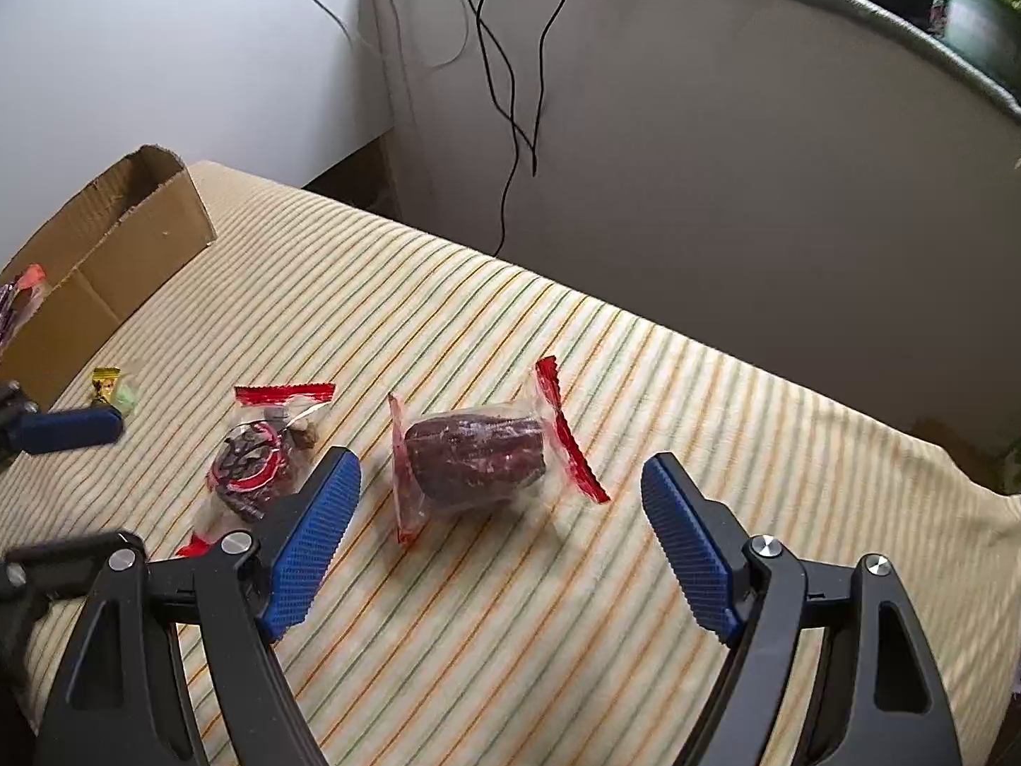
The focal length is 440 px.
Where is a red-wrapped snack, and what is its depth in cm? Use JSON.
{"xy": [485, 454], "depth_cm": 13.7}
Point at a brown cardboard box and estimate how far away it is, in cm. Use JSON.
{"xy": [139, 221], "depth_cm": 20.3}
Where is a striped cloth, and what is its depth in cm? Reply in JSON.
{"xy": [531, 661], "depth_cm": 11.9}
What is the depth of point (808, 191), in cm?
35.1
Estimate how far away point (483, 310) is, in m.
0.215
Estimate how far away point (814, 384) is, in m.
0.502
